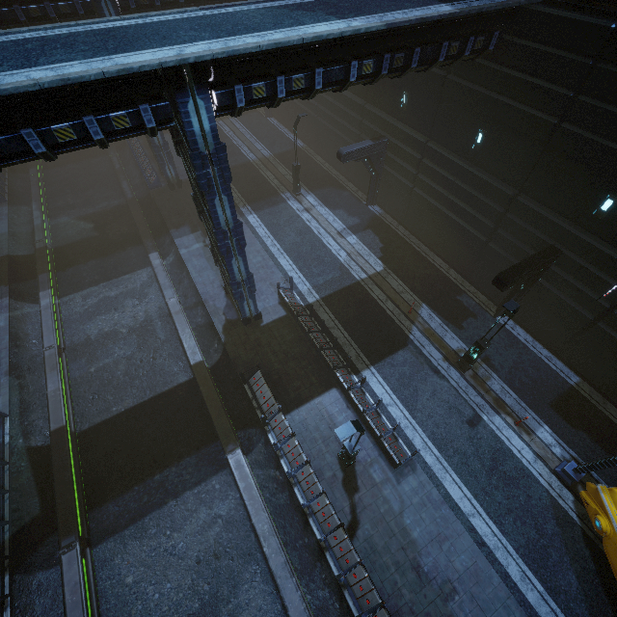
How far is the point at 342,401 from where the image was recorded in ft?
48.2

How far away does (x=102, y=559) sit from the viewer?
12094 mm

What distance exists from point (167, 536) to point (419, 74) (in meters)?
24.7

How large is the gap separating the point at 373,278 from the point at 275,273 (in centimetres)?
620

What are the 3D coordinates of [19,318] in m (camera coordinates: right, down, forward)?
(-16.98, 0.60, 18.14)

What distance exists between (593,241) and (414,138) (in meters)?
10.6

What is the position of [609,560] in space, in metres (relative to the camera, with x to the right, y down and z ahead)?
(10.28, 8.60, 10.52)

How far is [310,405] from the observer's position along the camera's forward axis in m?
14.6

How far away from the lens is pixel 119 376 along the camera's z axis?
1664 centimetres

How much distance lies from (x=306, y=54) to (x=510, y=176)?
36.5 feet

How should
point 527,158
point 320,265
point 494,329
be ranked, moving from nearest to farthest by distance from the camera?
point 527,158, point 494,329, point 320,265

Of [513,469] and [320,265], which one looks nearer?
[513,469]

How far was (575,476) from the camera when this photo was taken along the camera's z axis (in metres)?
12.2

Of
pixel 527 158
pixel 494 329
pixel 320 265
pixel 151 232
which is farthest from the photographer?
pixel 151 232

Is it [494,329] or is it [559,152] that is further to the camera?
[494,329]

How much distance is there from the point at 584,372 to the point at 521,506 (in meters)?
7.65

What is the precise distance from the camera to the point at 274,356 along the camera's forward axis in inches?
634

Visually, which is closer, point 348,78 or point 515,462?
point 348,78

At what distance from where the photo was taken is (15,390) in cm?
1533

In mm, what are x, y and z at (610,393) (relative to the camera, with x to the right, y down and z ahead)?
(14274, 4030, 14570)

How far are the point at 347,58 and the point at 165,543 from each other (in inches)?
751

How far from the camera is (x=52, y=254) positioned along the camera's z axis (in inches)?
870

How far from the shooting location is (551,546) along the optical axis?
11438 millimetres
